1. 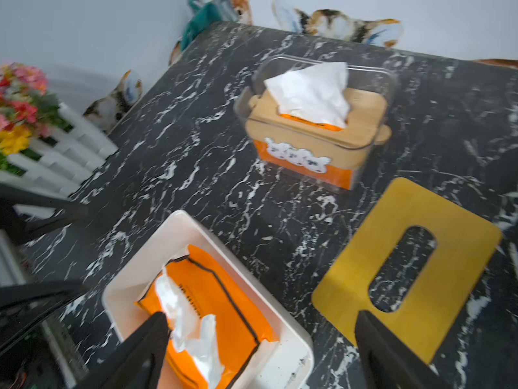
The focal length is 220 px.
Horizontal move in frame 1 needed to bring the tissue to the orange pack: left.
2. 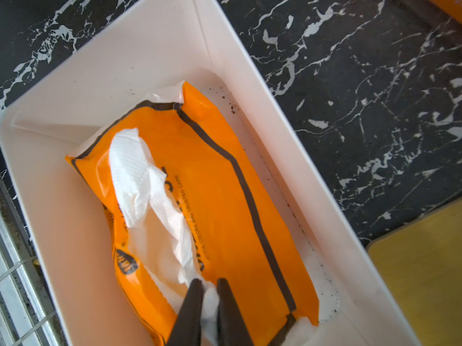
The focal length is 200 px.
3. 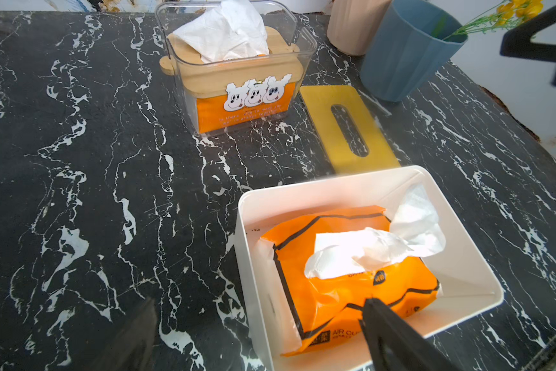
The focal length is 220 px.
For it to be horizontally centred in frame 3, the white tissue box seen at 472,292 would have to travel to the left.
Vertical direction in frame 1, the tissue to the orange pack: down.
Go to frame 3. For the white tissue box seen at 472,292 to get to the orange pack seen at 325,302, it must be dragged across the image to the left.
